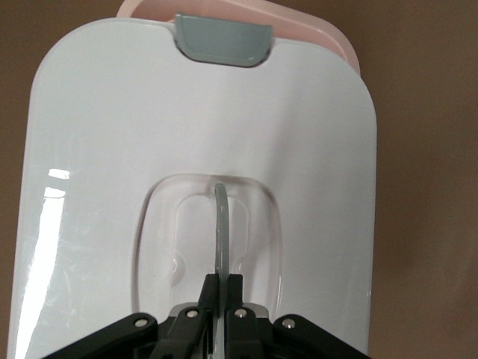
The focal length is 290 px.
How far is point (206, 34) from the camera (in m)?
0.19
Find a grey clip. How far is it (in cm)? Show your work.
Pixel: (210, 40)
Endpoints: (177, 35), (270, 48)
Apparent span = √((270 - 177)² + (48 - 35)²) = 94 px
True span ≈ 6.1 cm
Depth = focal length × true span / apparent span = 290 × 6.1 / 94 = 18.8 cm
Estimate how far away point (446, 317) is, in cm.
42.5
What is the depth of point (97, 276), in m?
0.18
